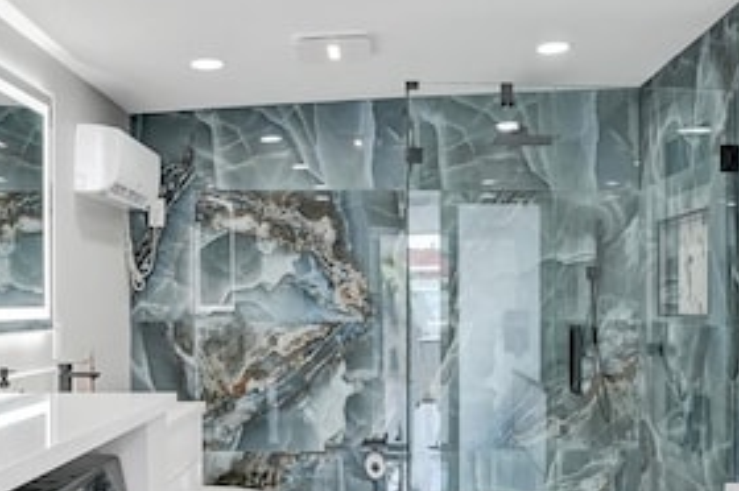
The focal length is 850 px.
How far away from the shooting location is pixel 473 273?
124 inches

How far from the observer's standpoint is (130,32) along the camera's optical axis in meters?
3.07

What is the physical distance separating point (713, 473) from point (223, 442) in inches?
88.7

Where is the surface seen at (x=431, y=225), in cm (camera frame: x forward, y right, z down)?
(320, 24, -7)

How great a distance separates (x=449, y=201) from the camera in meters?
3.18

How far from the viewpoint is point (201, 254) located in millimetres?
4193

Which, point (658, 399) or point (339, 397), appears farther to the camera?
point (339, 397)

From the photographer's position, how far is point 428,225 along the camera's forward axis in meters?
3.20

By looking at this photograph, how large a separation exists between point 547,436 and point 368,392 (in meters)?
1.19

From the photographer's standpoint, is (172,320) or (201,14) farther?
(172,320)

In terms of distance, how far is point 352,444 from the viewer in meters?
4.07

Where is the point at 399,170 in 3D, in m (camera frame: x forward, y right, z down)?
(4.10, 0.15, -0.35)

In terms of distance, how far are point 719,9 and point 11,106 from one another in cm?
238

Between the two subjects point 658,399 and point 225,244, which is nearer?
point 658,399

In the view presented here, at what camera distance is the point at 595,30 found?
298cm

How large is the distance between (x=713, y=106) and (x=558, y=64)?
68 cm

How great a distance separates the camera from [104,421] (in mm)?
1223

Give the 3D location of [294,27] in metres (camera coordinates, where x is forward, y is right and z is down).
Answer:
(3.02, -0.25, -0.75)

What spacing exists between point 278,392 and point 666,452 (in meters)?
1.83

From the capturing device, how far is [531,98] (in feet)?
10.4

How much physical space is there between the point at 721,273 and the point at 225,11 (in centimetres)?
189
